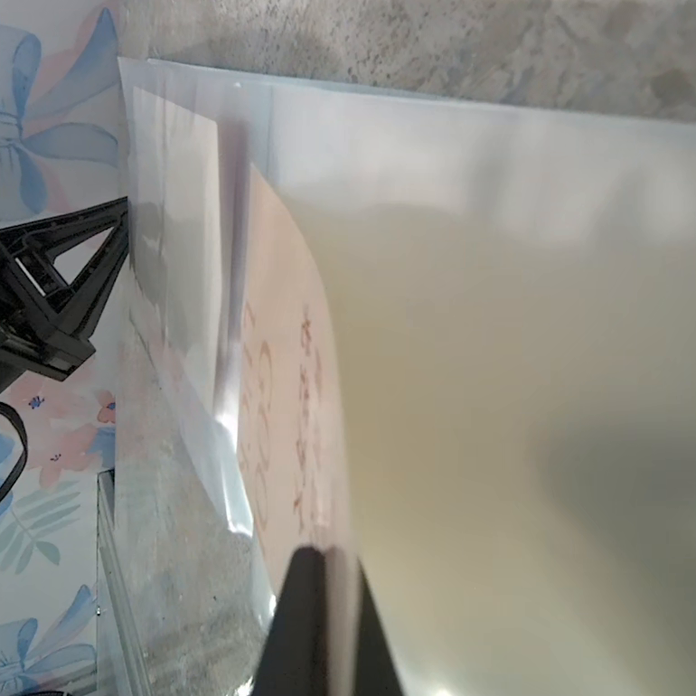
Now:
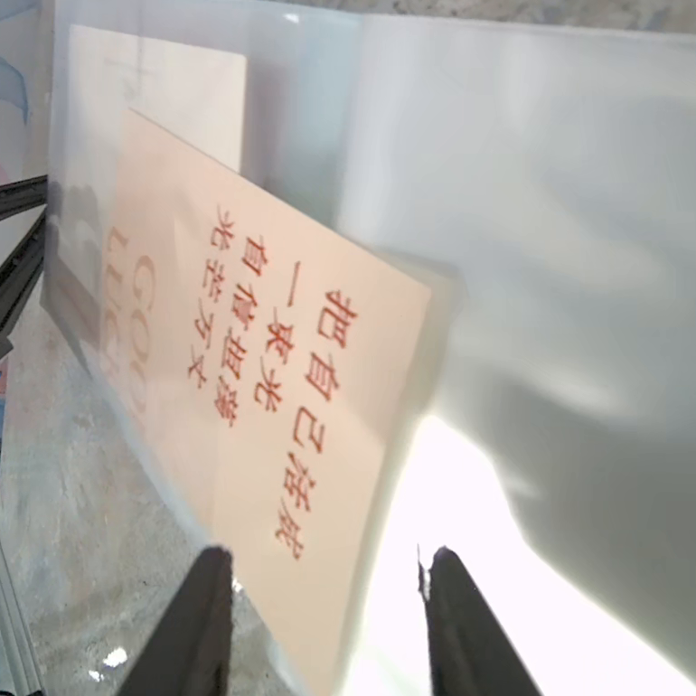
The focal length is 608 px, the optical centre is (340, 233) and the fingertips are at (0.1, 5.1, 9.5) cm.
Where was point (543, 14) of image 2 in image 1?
[448, 75]
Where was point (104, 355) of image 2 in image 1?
[172, 381]
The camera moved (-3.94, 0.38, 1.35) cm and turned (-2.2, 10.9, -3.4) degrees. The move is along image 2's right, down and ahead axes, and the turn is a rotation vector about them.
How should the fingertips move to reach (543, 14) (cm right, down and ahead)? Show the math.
Match in image 1: (448, 75)
Lens distortion: small
Corrected for the turn = (448, 75) rotated by (2.2, -10.9, 3.4) degrees = (342, 56)
Shift in x = 342 − 543 = -201 px
Pixels from centre = 342 − 340 = 2 px
Depth = (focal length × move right − pixels from centre × move ahead) ÷ shift = (608 × (-3.94) − 2 × 1.35) ÷ (-201) = (-2395.52 − 2.7) ÷ (-201) = -2398.22 ÷ (-201) = 11.9 cm
Right of the camera ≈ 4.0 cm
Down from the camera ≈ -4.0 cm
Offset = (right, down, depth) − fingertips = (4.0, -4.0, 11.9) − (0.1, 5.1, 9.5) = (3.9, -9.1, 2.4) cm
Would closing now pinch that exact spot? no
